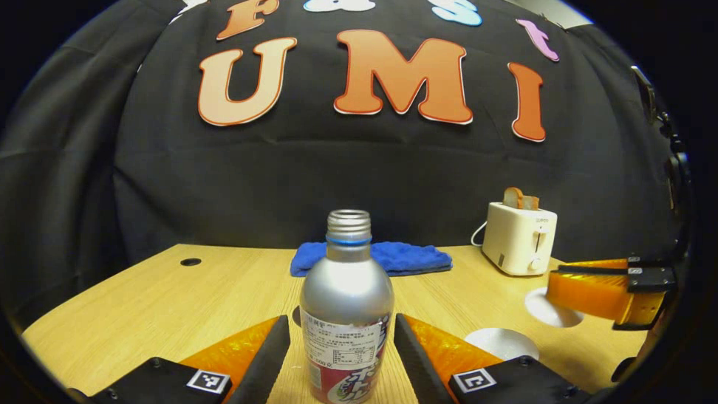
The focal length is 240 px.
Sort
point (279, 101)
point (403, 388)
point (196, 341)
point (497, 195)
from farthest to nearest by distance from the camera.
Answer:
1. point (497, 195)
2. point (279, 101)
3. point (196, 341)
4. point (403, 388)

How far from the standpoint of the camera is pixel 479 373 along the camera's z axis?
0.061m

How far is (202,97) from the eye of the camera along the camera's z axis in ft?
1.592

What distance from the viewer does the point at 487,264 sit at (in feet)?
1.598

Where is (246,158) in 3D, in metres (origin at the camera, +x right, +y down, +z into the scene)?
(-0.267, -0.124, 0.514)

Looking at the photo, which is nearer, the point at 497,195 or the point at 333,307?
the point at 333,307

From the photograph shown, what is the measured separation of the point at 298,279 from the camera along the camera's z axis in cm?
39.8

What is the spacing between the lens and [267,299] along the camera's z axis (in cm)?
31.2

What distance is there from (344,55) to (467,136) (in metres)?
0.385

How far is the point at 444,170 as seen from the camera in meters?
0.564

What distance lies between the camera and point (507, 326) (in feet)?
0.752

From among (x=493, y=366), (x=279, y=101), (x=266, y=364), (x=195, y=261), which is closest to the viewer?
(x=493, y=366)

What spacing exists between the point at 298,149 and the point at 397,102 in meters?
0.266

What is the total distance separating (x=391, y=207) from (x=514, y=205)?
31.4cm

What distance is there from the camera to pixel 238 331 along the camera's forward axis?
219mm

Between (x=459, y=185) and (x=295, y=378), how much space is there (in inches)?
22.84

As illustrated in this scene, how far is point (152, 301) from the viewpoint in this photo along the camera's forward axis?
23.0 centimetres

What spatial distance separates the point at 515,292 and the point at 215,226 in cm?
70.8

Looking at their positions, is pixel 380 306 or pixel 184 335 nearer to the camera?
pixel 380 306

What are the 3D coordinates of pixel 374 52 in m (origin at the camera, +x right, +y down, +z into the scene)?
(0.050, -0.433, 0.490)

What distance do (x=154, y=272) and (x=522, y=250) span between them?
2.520 ft

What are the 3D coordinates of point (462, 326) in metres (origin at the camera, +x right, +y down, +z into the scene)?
(0.138, 0.177, 0.244)

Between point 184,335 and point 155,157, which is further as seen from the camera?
point 155,157
